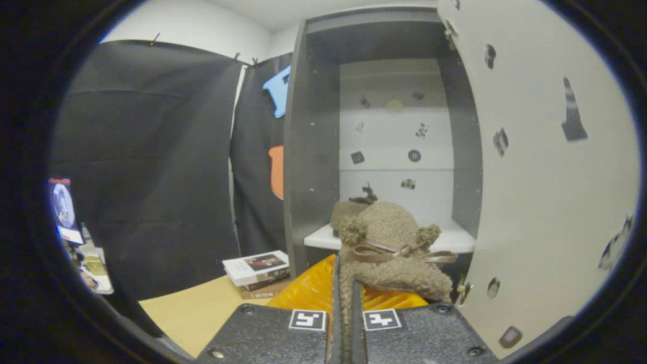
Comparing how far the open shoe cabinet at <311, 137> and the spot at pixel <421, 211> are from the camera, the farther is the spot at pixel <421, 211>.
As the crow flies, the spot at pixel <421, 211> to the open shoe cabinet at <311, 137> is 40.0 cm.
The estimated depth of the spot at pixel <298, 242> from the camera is 38.6 cm.
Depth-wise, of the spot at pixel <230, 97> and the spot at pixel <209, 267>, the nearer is the spot at pixel <209, 267>.
